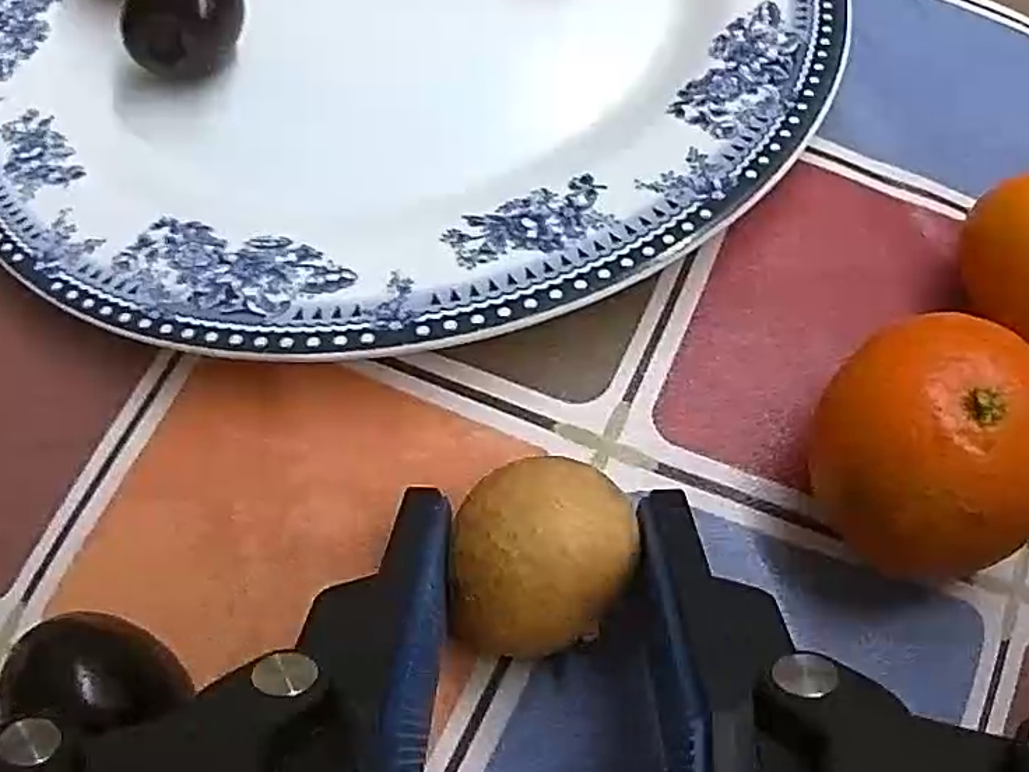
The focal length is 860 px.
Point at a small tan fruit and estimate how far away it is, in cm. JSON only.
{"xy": [540, 536], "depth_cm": 10.4}
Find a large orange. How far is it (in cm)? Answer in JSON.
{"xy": [937, 442], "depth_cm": 10.6}
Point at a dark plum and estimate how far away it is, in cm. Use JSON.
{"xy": [183, 13], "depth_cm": 16.2}
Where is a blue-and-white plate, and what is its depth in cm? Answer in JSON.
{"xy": [448, 139], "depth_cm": 16.7}
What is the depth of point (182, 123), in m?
0.169
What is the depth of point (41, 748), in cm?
6.3
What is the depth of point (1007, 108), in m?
0.182
